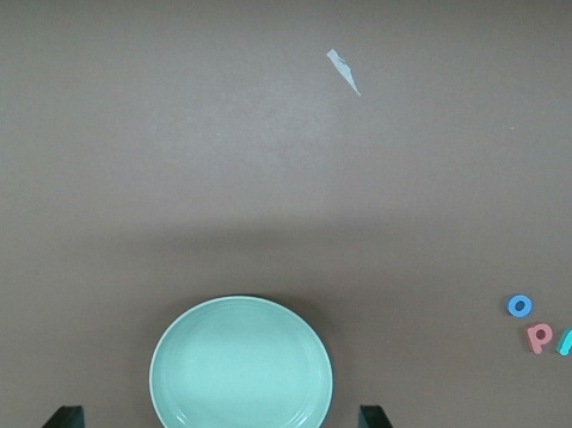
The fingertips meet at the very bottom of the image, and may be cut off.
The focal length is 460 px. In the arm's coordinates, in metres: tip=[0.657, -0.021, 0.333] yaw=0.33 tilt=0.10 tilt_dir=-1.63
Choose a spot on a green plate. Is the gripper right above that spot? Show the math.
Green plate: at (241, 379)
Where the gripper would land: (254, 241)
Error right in the picture ≈ -0.017 m
Error up in the picture ≈ -0.155 m
Picture right, in the arm's axes = (cos(yaw), sin(yaw)) = (cos(0.33), sin(0.33)) = (0.946, 0.324)
Picture up, in the arm's axes = (-sin(yaw), cos(yaw)) = (-0.324, 0.946)
Move = error right · picture right + error up · picture up = -0.017 · (0.946, 0.324) + (-0.155) · (-0.324, 0.946) = (0.034, -0.152) m
Goal = tip + move = (0.657, -0.021) + (0.034, -0.152) = (0.691, -0.173) m
Length of the move = √(0.034² + (-0.152)²) = 0.156 m
Lined up (within 0.02 m)? 0.156 ≥ 0.02, so no
